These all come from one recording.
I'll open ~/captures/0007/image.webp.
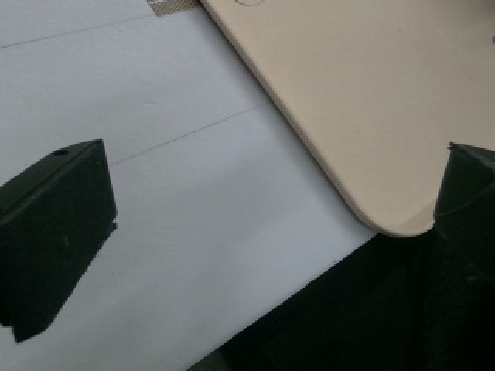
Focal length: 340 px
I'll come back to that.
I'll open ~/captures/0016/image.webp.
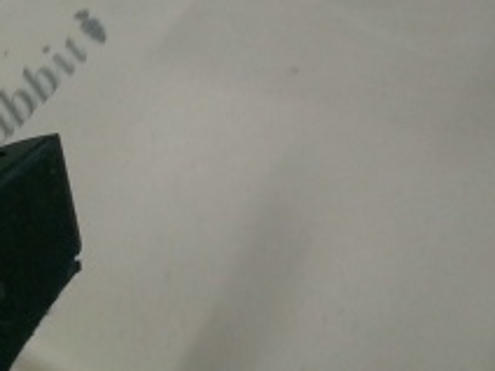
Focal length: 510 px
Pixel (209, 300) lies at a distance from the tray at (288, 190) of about 5.2 cm.
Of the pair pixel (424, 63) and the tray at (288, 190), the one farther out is pixel (424, 63).
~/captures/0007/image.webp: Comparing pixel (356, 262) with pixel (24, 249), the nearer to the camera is pixel (24, 249).
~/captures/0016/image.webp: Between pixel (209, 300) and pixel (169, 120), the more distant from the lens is pixel (169, 120).
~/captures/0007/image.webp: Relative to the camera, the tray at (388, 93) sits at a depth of 24.9 cm.
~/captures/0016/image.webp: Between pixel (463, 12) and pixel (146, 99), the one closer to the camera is pixel (146, 99).
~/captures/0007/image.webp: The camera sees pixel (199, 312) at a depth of 15.9 cm.
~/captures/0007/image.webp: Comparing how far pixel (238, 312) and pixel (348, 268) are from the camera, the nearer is pixel (238, 312).
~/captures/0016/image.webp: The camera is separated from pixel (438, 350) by 16.9 cm.
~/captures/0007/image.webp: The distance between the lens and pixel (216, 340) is 15.6 cm.
